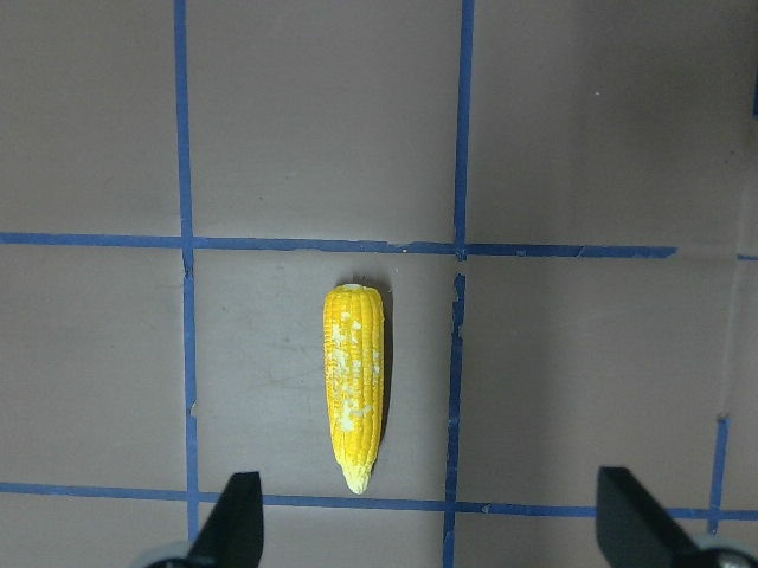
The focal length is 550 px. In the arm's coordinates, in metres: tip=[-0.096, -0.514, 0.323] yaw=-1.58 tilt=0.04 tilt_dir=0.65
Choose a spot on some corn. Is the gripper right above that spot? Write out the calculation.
Corn: pixel (353, 316)
Going straight down, the gripper lands at: (408, 313)
Gap right in the image ≈ -0.050 m
Gap up in the image ≈ 0.005 m
Image right, in the arm's axes = (cos(yaw), sin(yaw)) = (cos(-1.58), sin(-1.58)) = (-0.009, -1.000)
Image up, in the arm's axes = (-sin(yaw), cos(yaw)) = (1.000, -0.009)
Move = gap right × image right + gap up × image up = -0.050 × (-0.009, -1.000) + 0.005 × (1.000, -0.009) = (0.005, 0.050) m
New position = tip + move = (-0.096, -0.514) + (0.005, 0.050) = (-0.091, -0.464) m
Distance to move = √(0.005² + 0.050²) = 0.050 m
Lined up (within 0.02 m)? 0.050 ≥ 0.02, so no
